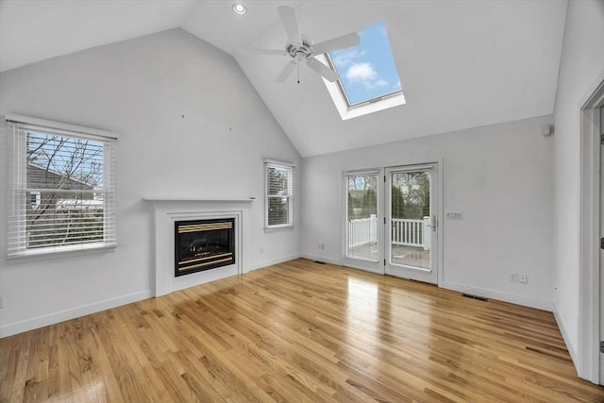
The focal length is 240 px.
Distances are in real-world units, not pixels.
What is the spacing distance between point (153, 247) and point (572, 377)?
15.2 ft

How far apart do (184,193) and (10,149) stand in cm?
184

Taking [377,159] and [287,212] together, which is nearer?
[377,159]

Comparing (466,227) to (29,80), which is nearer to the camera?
(29,80)

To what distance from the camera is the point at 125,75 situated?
329 cm

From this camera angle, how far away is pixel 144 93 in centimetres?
348

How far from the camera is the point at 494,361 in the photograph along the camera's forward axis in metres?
2.09

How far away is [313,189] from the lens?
18.7 feet

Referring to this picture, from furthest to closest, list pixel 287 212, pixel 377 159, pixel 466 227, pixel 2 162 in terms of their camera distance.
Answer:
pixel 287 212 → pixel 377 159 → pixel 466 227 → pixel 2 162

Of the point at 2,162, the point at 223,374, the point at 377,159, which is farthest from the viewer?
the point at 377,159

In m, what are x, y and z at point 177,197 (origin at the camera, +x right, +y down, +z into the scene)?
(-1.95, -0.06, 3.84)

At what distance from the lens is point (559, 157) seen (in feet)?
8.96

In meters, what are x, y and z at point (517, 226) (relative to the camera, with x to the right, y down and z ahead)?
(2.89, 0.33, 3.28)

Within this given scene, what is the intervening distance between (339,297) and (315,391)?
1779mm

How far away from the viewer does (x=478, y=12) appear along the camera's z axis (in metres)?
2.58

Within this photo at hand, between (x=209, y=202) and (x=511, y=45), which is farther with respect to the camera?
(x=209, y=202)

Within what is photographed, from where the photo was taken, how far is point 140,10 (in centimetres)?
272

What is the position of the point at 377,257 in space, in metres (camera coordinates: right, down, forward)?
(1.45, 1.07, 4.72)

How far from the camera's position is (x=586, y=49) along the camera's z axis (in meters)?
1.84

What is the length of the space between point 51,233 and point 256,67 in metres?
3.82

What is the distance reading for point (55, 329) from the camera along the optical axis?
2.63 metres

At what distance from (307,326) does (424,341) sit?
1176 millimetres

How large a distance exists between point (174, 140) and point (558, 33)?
190 inches
